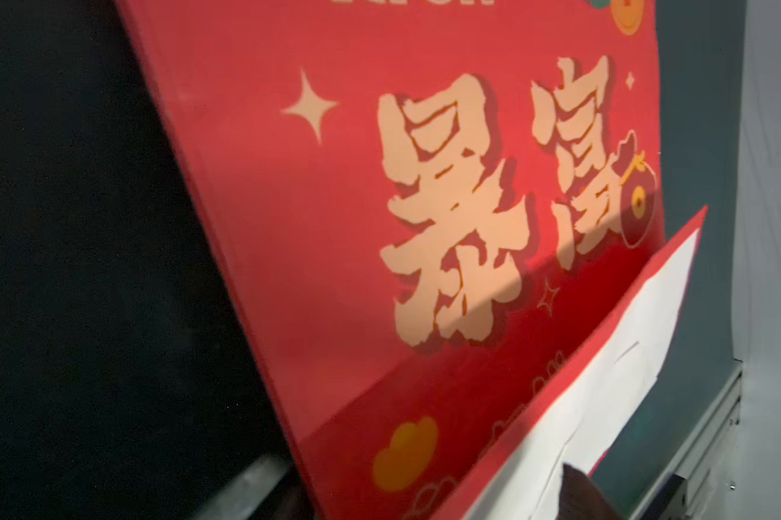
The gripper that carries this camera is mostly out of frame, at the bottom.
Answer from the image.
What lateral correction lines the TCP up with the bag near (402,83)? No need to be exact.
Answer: left by 8 mm
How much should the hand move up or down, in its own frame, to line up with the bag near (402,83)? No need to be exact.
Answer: up by 81 mm
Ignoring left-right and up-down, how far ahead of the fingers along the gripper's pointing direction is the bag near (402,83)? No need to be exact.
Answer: roughly 45 mm
